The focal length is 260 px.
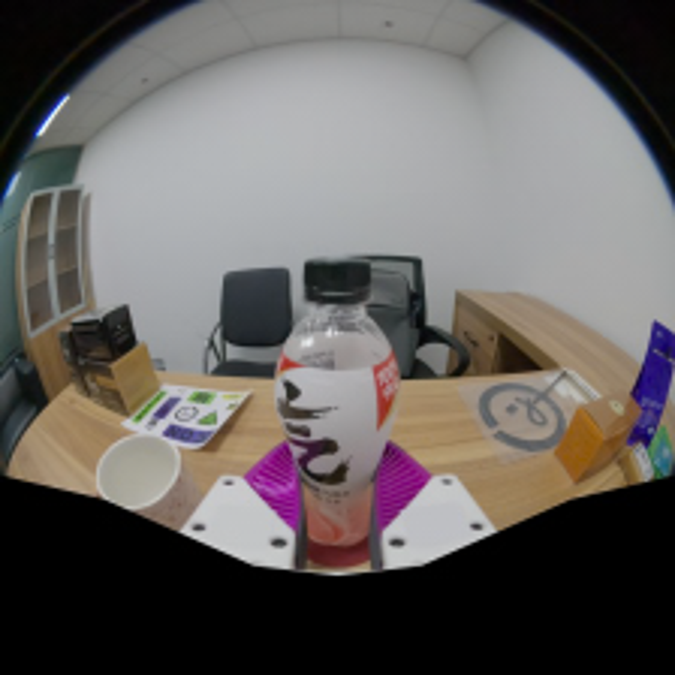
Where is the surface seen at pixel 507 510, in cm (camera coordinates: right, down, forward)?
(16.9, 17.4, 17.3)

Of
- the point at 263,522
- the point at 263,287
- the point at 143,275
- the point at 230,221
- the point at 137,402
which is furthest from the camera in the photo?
the point at 143,275

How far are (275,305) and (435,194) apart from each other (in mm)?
1078

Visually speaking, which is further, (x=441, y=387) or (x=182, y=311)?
(x=182, y=311)

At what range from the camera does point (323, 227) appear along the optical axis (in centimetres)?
136.8

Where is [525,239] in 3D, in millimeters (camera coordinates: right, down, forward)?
(1016, -525, 1078)

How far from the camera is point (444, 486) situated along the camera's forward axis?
89 millimetres

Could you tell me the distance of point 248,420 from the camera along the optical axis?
1.116ft

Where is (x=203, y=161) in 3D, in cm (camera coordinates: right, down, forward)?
(-83.8, -109.2, 119.7)

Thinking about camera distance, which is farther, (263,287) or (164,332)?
(164,332)

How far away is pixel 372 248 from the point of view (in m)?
1.404

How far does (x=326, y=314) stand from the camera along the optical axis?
3.77 inches

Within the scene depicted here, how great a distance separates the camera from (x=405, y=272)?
109.7 centimetres

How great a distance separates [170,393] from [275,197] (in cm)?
127.4

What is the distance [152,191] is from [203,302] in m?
0.932

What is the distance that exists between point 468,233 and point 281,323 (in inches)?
46.37

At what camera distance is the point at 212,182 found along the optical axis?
125.7cm

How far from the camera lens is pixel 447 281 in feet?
4.751

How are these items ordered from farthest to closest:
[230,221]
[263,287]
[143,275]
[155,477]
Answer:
[143,275] → [230,221] → [263,287] → [155,477]

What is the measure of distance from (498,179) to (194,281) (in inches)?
80.68

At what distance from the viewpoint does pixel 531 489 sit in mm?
186

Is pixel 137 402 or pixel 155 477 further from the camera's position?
pixel 137 402

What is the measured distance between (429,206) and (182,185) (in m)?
1.530
